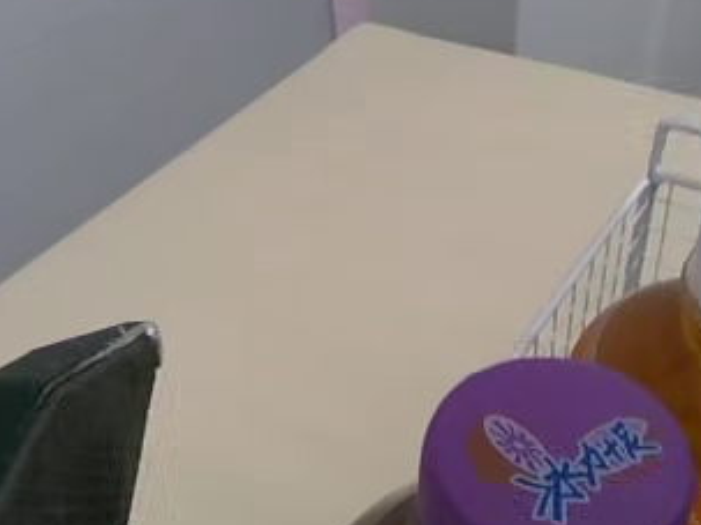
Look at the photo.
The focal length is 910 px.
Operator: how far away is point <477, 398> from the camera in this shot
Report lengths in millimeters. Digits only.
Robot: 97
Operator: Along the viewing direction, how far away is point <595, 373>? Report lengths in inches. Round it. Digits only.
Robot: 4
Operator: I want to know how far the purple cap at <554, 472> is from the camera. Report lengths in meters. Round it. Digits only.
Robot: 0.09
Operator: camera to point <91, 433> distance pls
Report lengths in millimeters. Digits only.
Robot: 81
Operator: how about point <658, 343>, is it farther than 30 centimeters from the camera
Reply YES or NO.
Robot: NO
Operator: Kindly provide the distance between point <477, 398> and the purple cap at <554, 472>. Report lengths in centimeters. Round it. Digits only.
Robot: 1
